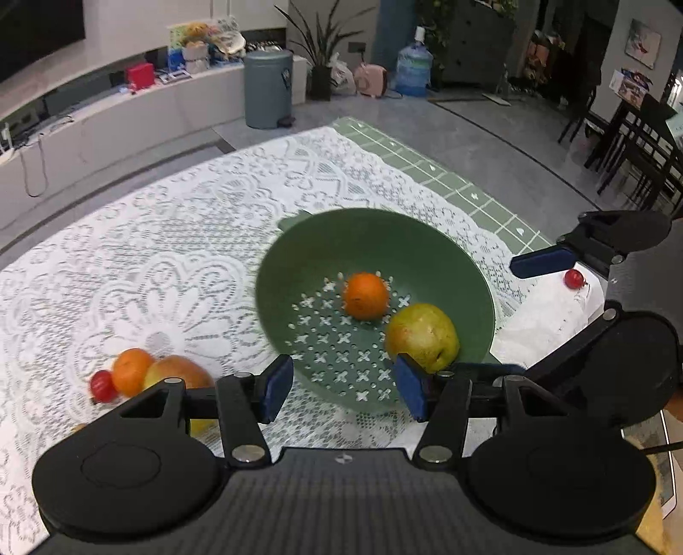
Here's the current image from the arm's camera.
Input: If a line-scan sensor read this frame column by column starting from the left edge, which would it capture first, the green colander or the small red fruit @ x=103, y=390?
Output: the small red fruit
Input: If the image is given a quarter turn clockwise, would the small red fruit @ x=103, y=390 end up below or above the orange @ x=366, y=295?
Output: above
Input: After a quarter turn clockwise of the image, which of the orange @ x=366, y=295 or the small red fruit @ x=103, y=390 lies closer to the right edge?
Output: the orange
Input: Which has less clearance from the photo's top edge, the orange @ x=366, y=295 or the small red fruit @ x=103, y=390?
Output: the orange
